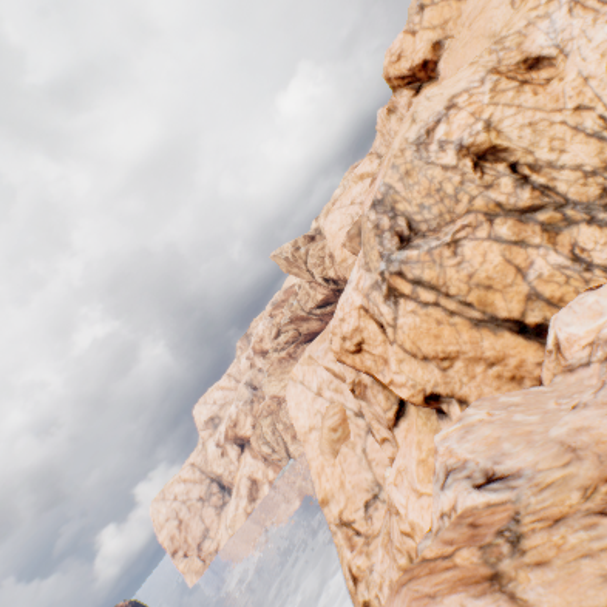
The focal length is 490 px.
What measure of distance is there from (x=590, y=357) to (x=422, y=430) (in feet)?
65.5

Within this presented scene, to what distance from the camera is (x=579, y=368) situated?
1734cm

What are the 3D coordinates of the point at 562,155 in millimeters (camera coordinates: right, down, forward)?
(13132, -7629, 25023)

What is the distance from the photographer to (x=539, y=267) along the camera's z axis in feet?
81.7

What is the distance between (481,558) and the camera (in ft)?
35.6

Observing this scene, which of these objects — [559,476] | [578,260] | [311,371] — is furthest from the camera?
[311,371]

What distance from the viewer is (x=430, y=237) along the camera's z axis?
2866cm

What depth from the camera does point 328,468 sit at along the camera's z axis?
2256 inches

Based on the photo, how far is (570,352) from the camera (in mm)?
18474

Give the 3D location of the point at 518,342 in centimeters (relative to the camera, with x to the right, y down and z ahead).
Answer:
(1134, 181, 2738)

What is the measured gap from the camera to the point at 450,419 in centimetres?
3176

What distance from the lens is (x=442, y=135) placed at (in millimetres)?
27116

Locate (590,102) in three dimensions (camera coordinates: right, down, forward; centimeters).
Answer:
(1455, -1027, 2477)

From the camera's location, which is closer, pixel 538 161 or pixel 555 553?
pixel 555 553

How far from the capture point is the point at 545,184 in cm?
2496

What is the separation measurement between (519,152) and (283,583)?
77488 mm

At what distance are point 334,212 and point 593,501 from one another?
173 ft

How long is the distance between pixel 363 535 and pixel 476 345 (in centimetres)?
3339

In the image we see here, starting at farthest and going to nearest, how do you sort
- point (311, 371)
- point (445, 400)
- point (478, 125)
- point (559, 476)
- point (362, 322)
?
point (311, 371)
point (362, 322)
point (445, 400)
point (478, 125)
point (559, 476)

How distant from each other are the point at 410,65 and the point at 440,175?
1013 inches

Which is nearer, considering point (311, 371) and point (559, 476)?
point (559, 476)

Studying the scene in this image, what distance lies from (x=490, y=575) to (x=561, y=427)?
5047mm

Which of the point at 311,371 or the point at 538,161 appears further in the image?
the point at 311,371
